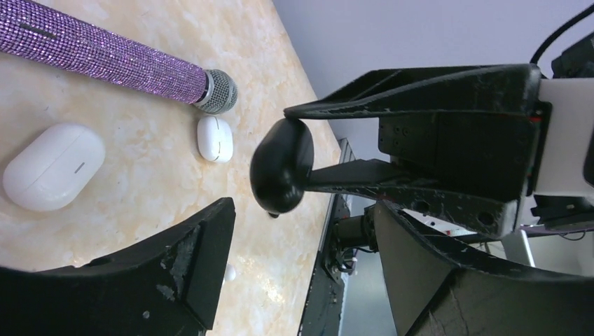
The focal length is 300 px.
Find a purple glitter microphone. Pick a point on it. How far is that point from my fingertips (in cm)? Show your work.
Where the fingertips would meet: at (301, 207), depth ~ 14.9 cm
Purple glitter microphone: at (46, 36), depth ~ 19.5 cm
Ahead = object depth - fingertip depth = 19.5 - 14.9 = 4.6 cm
Right of the fingertips ~ -16.6 cm
Down from the fingertips ~ -10.5 cm
Total distance = sqrt(ahead**2 + right**2 + down**2) = sqrt(4.6**2 + (-16.6)**2 + (-10.5)**2) = 20.2 cm
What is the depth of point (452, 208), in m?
0.164
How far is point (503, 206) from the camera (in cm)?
14.8
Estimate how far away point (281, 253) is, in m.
0.442
